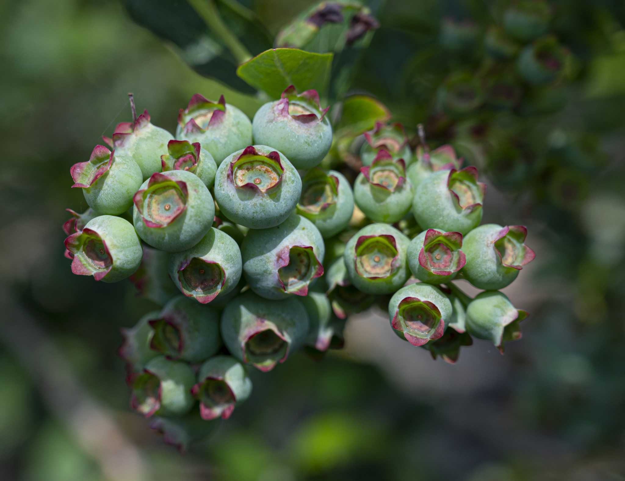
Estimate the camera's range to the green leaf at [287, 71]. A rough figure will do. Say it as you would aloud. Four inches.
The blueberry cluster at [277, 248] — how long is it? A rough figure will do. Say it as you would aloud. Two inches.
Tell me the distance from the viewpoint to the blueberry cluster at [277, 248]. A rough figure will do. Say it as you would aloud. Four inches.
